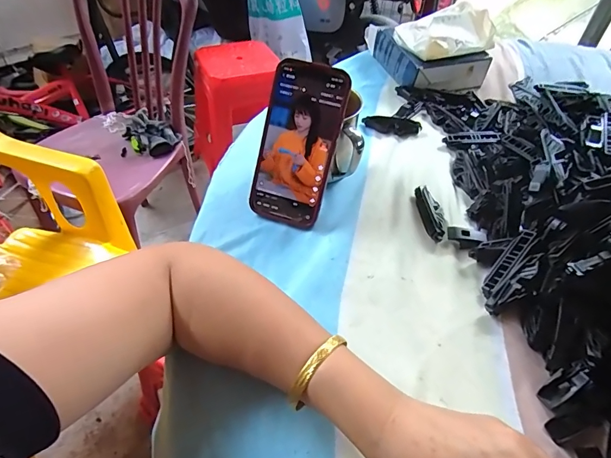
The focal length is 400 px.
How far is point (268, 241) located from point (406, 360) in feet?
0.58

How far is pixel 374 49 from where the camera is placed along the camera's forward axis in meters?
0.71

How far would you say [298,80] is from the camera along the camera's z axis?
0.40m

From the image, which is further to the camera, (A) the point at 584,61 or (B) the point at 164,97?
(B) the point at 164,97

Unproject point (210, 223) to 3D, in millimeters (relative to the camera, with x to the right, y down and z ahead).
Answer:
(-103, -6, 434)

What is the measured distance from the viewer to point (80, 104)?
1739 millimetres

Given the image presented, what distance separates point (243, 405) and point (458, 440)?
0.15 metres

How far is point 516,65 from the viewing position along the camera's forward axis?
73.4cm

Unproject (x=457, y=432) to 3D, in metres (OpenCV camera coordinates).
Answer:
(0.088, 0.118, 0.230)

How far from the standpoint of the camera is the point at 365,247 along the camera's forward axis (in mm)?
408

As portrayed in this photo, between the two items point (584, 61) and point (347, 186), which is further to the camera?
point (584, 61)

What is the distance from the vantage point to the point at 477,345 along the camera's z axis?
338mm

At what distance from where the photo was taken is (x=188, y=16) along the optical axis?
102.6 centimetres

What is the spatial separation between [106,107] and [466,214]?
127.8cm

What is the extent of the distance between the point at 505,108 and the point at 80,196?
0.89 metres

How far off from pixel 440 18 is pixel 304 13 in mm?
1883

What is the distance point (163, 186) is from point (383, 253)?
5.316ft

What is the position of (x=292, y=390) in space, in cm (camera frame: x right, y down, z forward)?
(-0.8, 10.5, 25.8)

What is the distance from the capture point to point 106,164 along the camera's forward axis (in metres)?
1.14

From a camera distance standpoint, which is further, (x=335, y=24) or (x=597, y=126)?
(x=335, y=24)

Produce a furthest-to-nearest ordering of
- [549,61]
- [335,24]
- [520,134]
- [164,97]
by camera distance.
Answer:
[335,24]
[164,97]
[549,61]
[520,134]

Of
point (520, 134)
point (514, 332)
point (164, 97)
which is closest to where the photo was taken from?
point (514, 332)

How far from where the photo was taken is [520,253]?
375 mm
